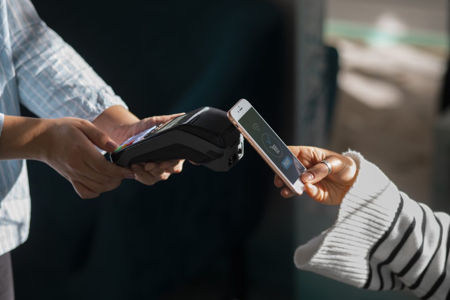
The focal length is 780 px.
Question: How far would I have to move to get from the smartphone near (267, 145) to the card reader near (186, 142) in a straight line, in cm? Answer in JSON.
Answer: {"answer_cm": 10.3}

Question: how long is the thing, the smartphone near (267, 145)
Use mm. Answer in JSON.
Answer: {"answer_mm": 135}

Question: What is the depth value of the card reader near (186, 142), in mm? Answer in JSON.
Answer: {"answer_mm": 979}

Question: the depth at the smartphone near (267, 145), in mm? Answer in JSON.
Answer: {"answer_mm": 956}

